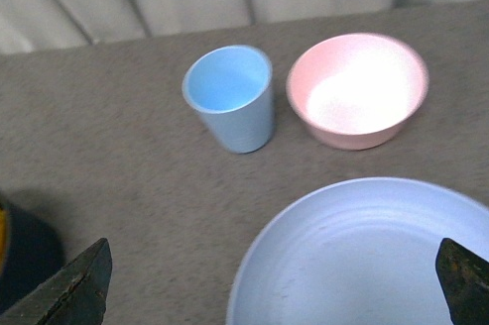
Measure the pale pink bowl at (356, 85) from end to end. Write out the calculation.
Physical span ≈ 12.1 cm
Edges: (311, 132), (401, 41)
Apparent span = √((401 - 311)² + (132 - 41)²) = 128 px
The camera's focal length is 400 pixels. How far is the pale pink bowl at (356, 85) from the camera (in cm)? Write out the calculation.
Depth = focal length × physical span / apparent span = 400 × 12.1 / 128 = 37.8 cm
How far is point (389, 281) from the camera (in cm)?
29.4
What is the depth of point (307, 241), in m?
0.32
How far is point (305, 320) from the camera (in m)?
0.29
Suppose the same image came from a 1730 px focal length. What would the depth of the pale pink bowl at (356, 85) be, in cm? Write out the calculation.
Depth = focal length × physical span / apparent span = 1730 × 12.1 / 128 = 163.5 cm
